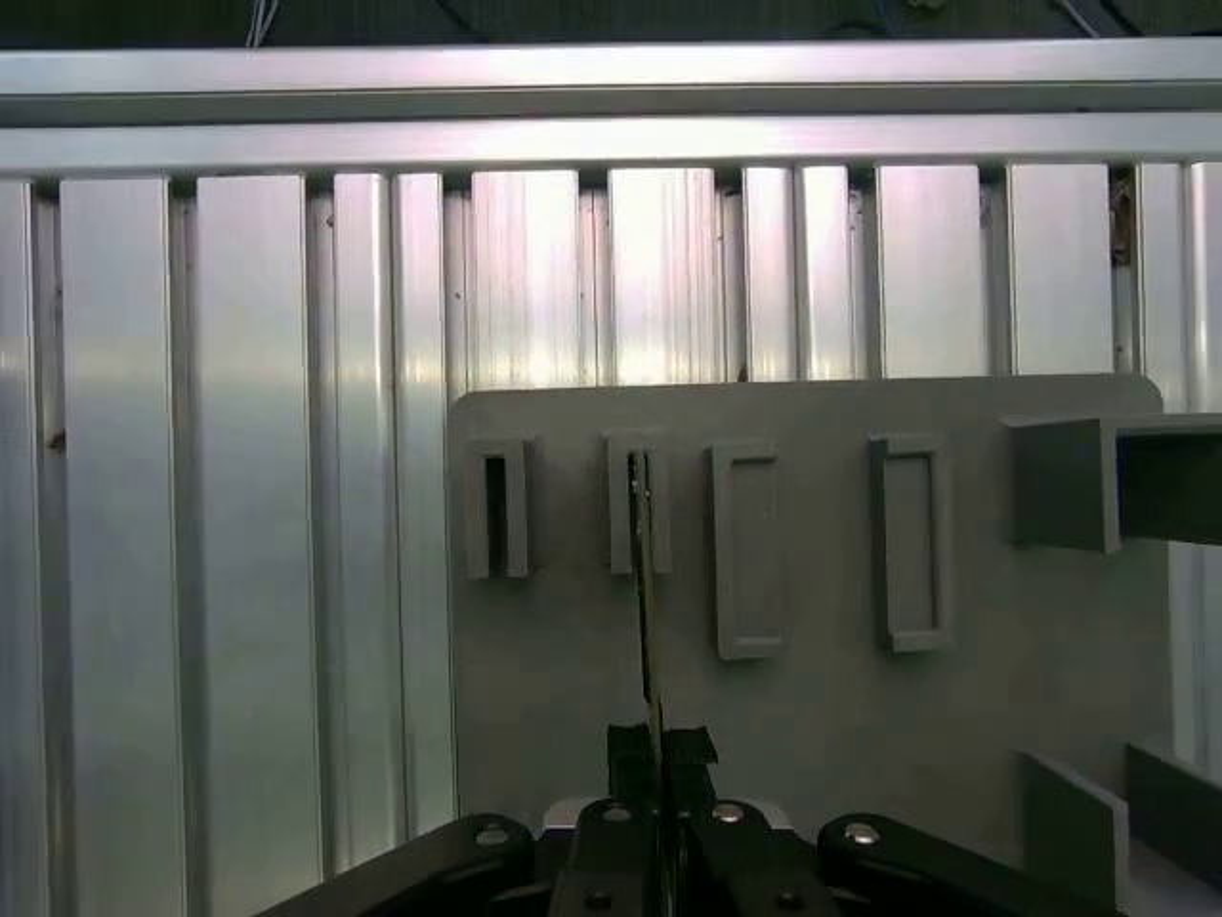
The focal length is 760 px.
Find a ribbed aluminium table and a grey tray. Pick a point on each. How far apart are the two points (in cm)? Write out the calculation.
Ribbed aluminium table: pixel (251, 575), depth ≈ 21.8 cm
Grey tray: pixel (821, 763), depth ≈ 21.4 cm
Offset in the image plane ≈ 17.2 cm
Depth offset = 21.8 - 21.4 = 0.4 cm
Distance = √(offset in the image plane² + depth offset²) = √(17.2² + 0.4²) = 17.2 cm
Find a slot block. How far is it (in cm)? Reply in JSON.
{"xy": [617, 518], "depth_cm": 20.8}
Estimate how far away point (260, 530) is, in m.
0.22
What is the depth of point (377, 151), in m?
0.22
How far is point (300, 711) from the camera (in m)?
0.22
